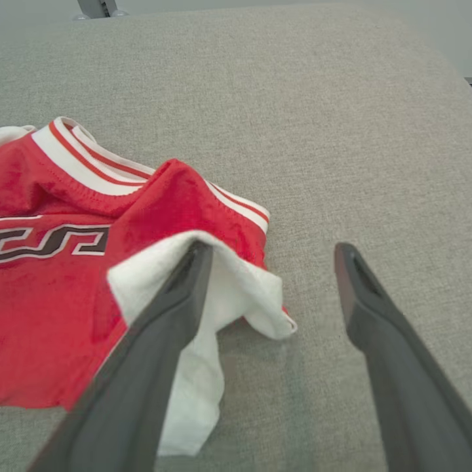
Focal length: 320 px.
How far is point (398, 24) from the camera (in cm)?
36.7
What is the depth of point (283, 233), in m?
0.21
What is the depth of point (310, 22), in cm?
35.0
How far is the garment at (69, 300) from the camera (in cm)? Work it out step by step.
Actual size ≈ 14.2 cm
Edges: (54, 406), (94, 139)
Size in the image = √((94 − 54)² + (406 − 139)²) = 270 px
Depth = focal length × actual size ÷ size in the image = 320 × 14.2 ÷ 270 = 16.8 cm
